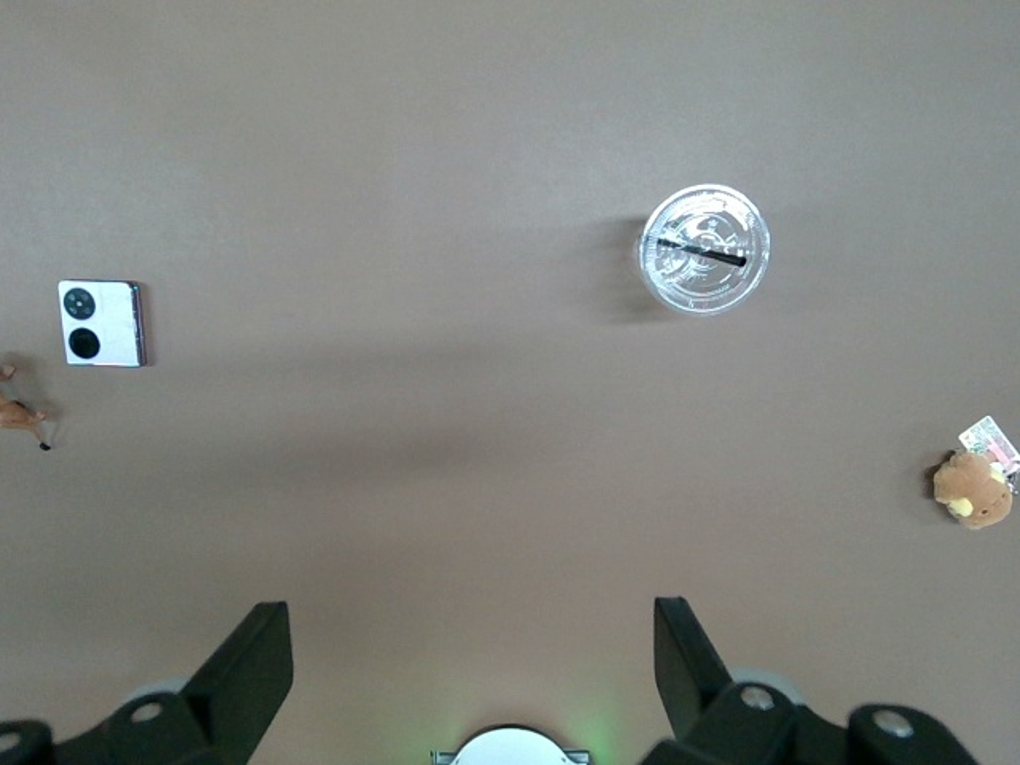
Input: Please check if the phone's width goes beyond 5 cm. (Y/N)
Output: Y
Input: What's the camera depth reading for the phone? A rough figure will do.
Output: around 61 cm
